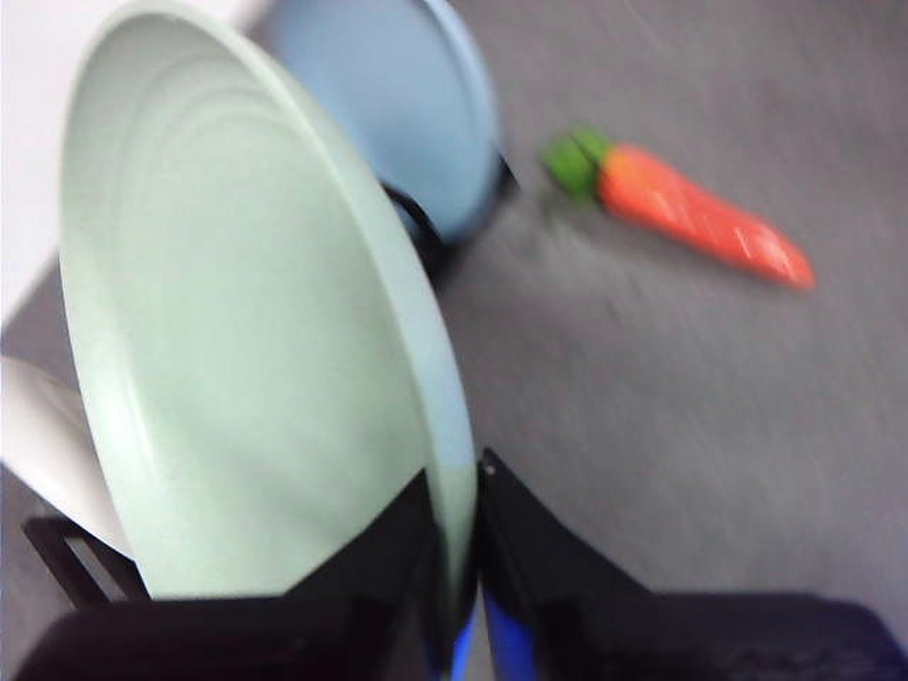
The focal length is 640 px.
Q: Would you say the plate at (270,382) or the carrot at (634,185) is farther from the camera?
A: The carrot.
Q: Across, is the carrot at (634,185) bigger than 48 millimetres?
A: No.
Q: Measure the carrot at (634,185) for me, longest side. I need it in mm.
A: 180 millimetres.
